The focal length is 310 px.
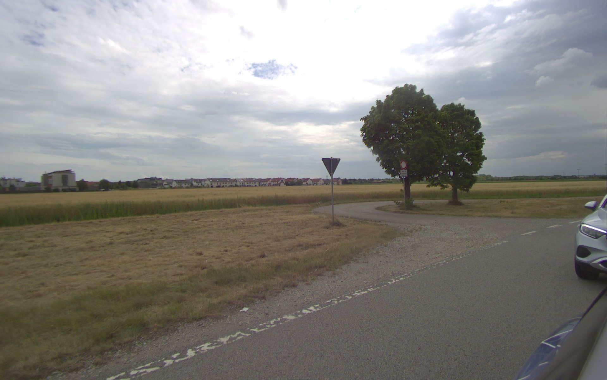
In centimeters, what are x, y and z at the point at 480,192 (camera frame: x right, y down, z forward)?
(2113, 63, 3672)

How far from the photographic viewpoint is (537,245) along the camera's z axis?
7713 millimetres

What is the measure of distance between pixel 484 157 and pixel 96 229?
1079 inches

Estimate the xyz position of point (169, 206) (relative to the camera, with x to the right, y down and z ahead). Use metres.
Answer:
(-8.40, 1.28, 20.26)

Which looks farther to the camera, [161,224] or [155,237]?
[161,224]

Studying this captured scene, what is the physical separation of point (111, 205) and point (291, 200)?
14.2m

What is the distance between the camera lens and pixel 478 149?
23645 millimetres

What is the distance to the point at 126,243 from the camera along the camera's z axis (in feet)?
30.7

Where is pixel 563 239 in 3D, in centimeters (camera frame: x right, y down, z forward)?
(736, 141, 873)

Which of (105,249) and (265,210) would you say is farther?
(265,210)

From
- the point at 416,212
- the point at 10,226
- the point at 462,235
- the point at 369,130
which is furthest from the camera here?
the point at 369,130

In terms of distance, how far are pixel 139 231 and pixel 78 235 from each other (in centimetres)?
187

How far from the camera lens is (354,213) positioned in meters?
18.1

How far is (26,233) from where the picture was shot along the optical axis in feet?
38.6

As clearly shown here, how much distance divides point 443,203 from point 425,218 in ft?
45.5

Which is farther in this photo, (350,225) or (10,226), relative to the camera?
(10,226)

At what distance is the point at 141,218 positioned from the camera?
16.4m

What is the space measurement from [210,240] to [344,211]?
38.1ft

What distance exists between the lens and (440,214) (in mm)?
16986

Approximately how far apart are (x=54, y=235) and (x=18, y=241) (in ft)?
3.27

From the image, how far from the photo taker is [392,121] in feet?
78.2

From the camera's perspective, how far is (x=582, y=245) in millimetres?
4804

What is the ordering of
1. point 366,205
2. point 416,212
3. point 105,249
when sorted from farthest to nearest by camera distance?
point 366,205
point 416,212
point 105,249
